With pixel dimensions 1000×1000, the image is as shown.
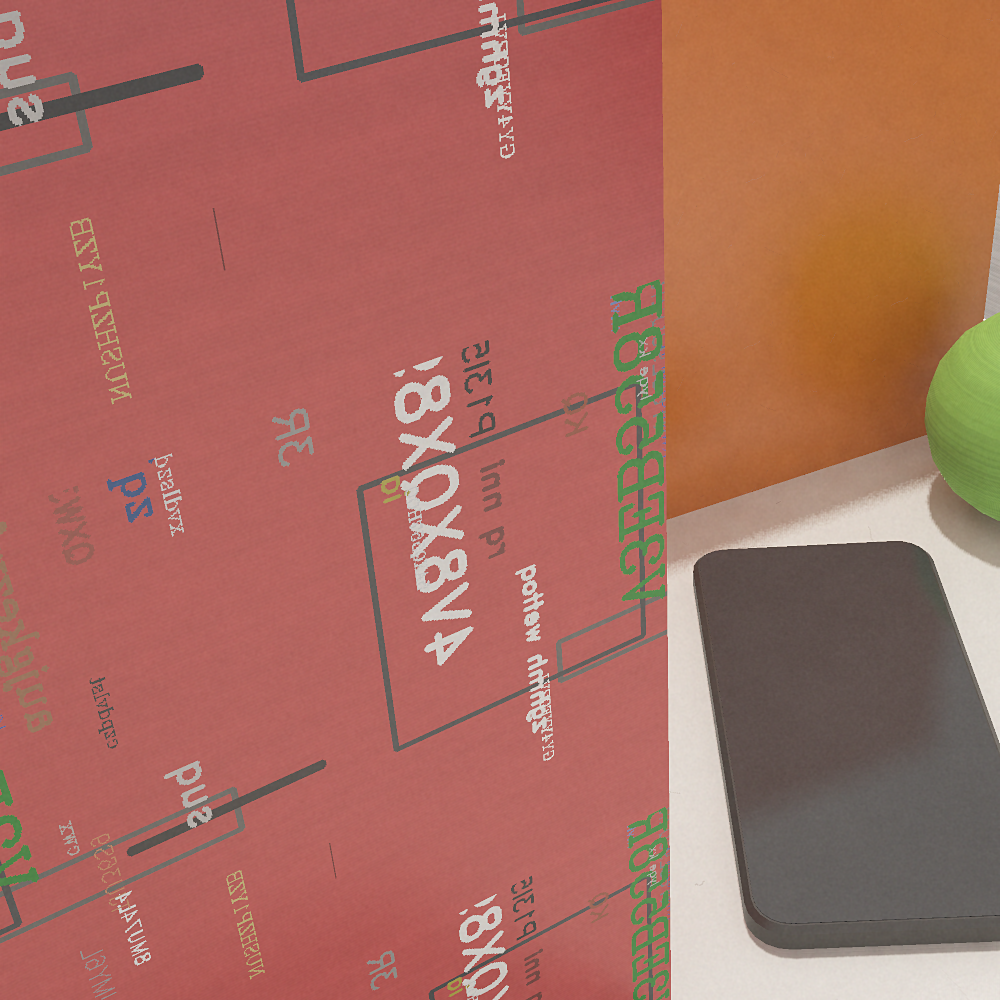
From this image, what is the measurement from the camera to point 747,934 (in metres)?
0.374

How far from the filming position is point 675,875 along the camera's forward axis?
39.0 centimetres

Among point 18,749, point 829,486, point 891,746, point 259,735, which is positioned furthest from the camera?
point 829,486

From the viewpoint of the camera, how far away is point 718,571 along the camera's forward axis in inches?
18.71

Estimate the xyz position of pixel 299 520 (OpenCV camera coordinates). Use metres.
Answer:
(-0.030, 0.003, 0.238)

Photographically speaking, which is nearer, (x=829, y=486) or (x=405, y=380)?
(x=405, y=380)

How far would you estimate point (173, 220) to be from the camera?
205mm

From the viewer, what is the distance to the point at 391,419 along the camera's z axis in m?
0.238

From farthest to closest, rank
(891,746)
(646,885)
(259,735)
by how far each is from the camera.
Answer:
(891,746), (646,885), (259,735)

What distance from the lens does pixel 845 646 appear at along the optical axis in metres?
0.443

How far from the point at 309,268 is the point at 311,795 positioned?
94mm

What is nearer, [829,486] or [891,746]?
[891,746]

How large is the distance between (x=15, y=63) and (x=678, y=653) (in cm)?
30.9

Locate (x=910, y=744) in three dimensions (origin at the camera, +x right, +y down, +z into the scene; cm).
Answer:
(10.6, 6.3, 41.0)

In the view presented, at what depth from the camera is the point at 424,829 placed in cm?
28.5

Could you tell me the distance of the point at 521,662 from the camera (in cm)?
27.8

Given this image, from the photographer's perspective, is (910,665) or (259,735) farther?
(910,665)

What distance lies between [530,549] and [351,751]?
0.148 feet

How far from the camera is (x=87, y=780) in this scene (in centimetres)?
24.0

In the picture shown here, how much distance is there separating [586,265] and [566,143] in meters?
0.021

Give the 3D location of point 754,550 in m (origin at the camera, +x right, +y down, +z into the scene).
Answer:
(0.077, 0.015, 0.483)

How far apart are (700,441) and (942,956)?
188mm

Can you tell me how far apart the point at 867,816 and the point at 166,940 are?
193 millimetres
